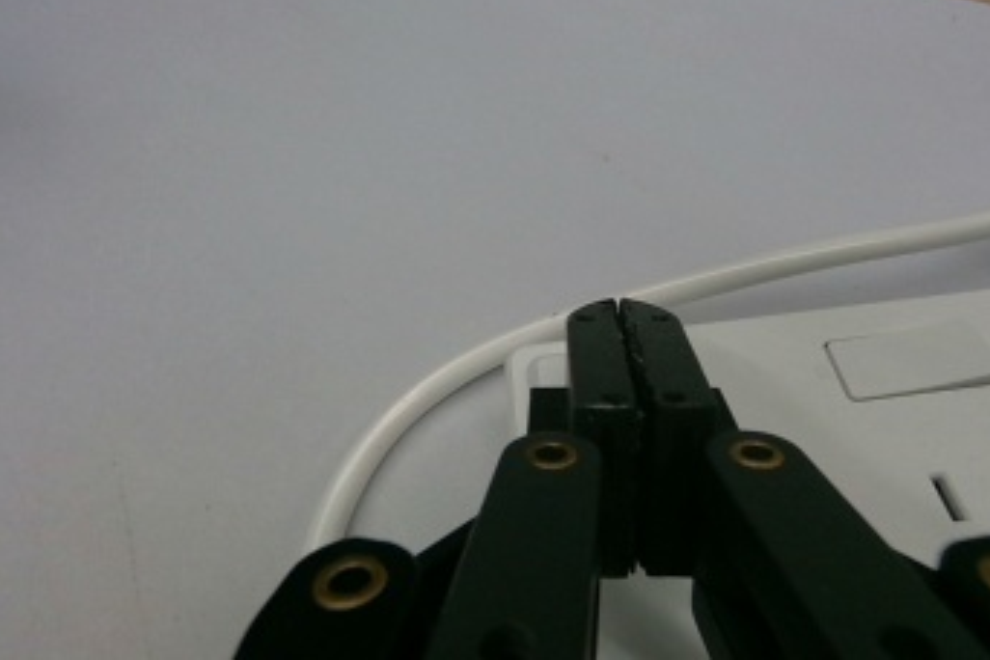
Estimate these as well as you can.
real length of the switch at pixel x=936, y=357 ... 1.1 in
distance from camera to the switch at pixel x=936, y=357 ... 4.7 in
